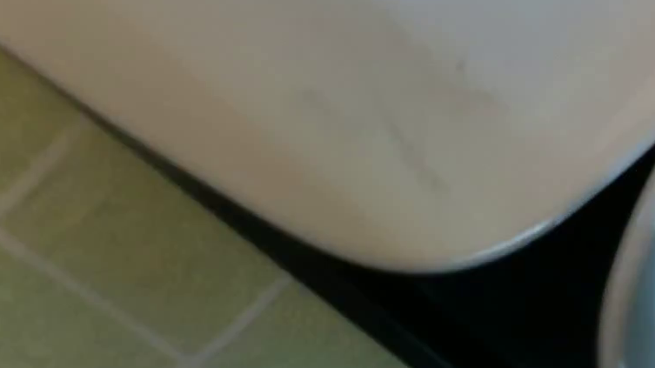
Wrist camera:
**The spot at pixel (289, 367) — depth? I need it in millimetres. Use a full sentence.**
The estimated depth of the spot at pixel (289, 367) from the camera is 160 millimetres.

**How far is it from the spot at pixel (453, 8) over to the spot at pixel (251, 355)? I need it in millimetres. Use a full sentence.**
Going straight from the spot at pixel (453, 8) to the spot at pixel (251, 355) covers 79 millimetres.

**Tell which is farther away: the spot at pixel (453, 8) or the spot at pixel (163, 242). Use a full sentence.**
Between the spot at pixel (453, 8) and the spot at pixel (163, 242), the greater distance from the camera belongs to the spot at pixel (163, 242).

**How far does the spot at pixel (251, 355) lie from the point of view of this shot? I need it in millimetres. Use a full sentence.**
Looking through the camera, the spot at pixel (251, 355) is about 159 millimetres away.

**What's the length of the vector from the spot at pixel (163, 242) to the spot at pixel (429, 44)? I need it in millimetres. Use a full sentence.**
A string stretched from the spot at pixel (163, 242) to the spot at pixel (429, 44) would measure 61 millimetres.

**Looking at this photo, what's the depth of the spot at pixel (429, 44)? I need it in millimetres. Use a full sentence.**
The spot at pixel (429, 44) appears at a camera distance of 128 millimetres.

**Tell me the distance from the camera to the spot at pixel (642, 136). I need it in millimetres. Use a full sentence.**
The estimated depth of the spot at pixel (642, 136) from the camera is 125 millimetres.

**From where this photo was taken, how far away is the spot at pixel (200, 131)? I need it in millimetres. Use a full sentence.**
The camera is separated from the spot at pixel (200, 131) by 125 millimetres.

